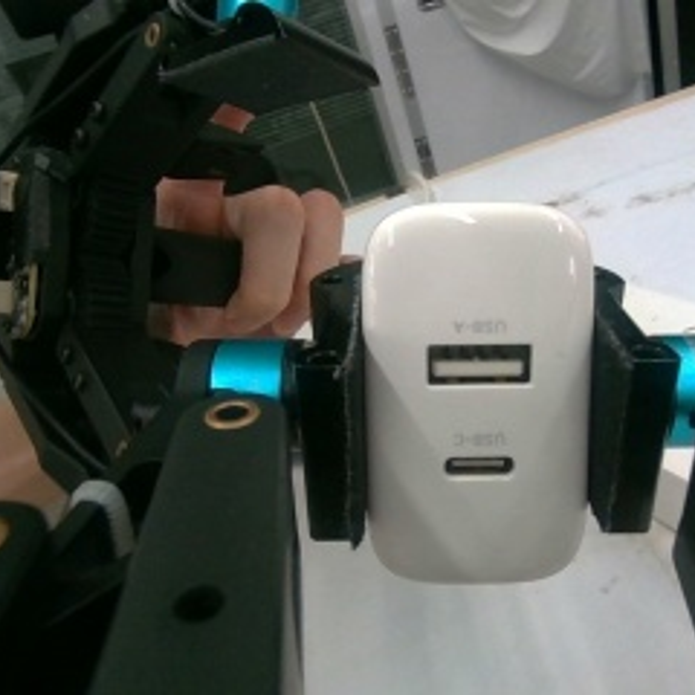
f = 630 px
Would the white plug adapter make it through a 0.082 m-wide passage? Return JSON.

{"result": true}

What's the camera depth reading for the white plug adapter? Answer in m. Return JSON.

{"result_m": 0.093}

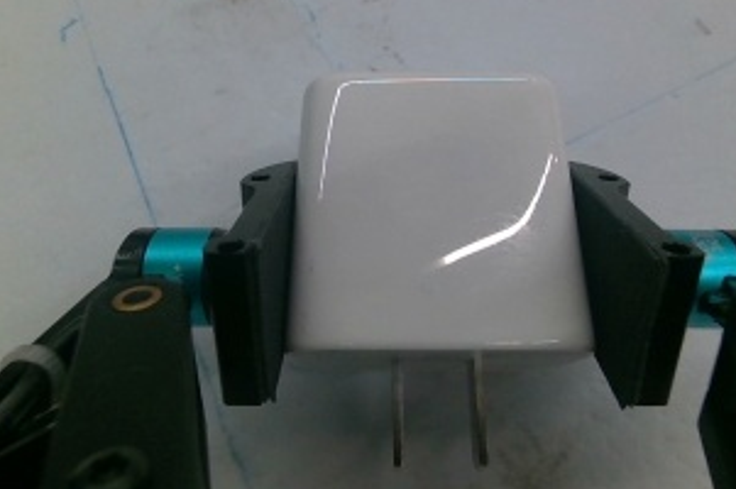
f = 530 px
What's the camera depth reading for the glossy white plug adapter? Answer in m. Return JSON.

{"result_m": 0.077}

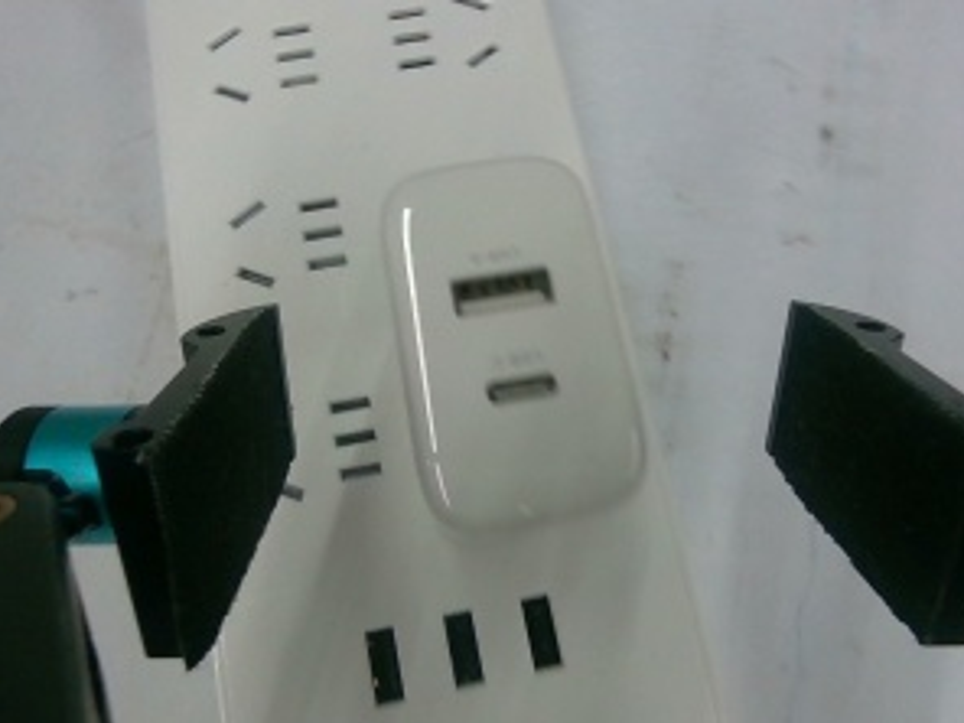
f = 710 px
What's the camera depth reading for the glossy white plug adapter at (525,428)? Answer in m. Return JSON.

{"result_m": 0.133}

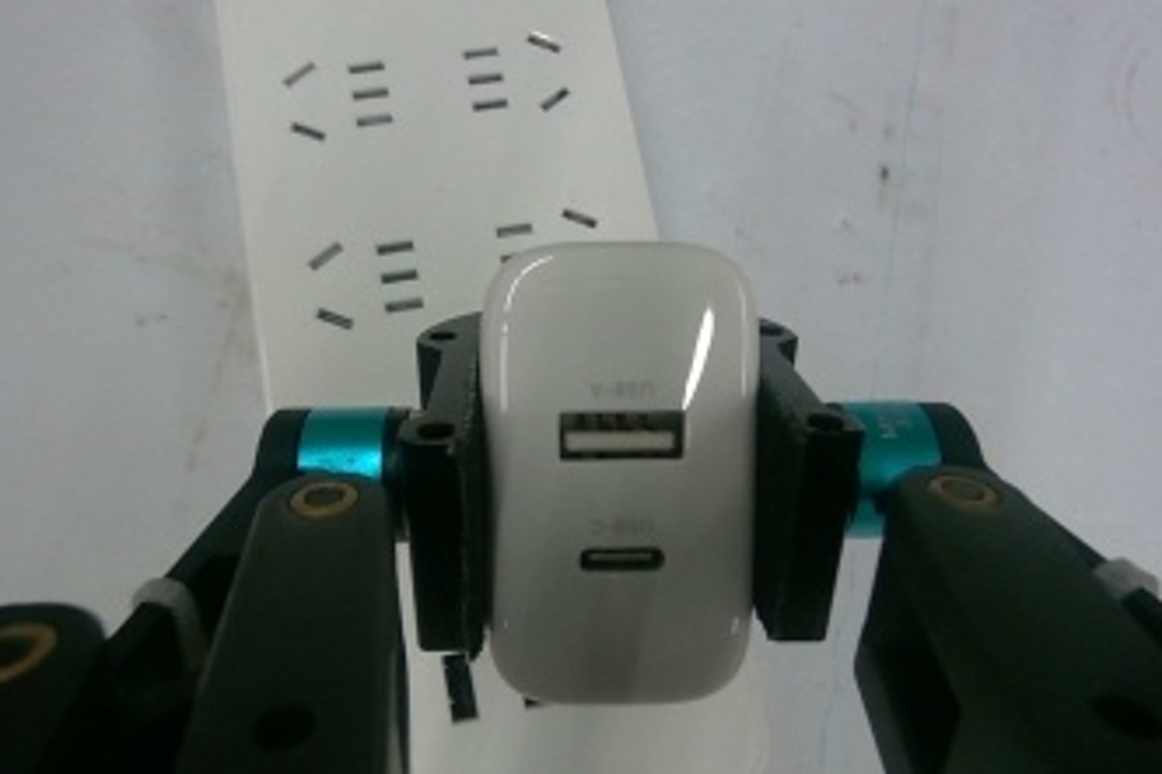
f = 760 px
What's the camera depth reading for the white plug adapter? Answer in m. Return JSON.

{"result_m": 0.095}

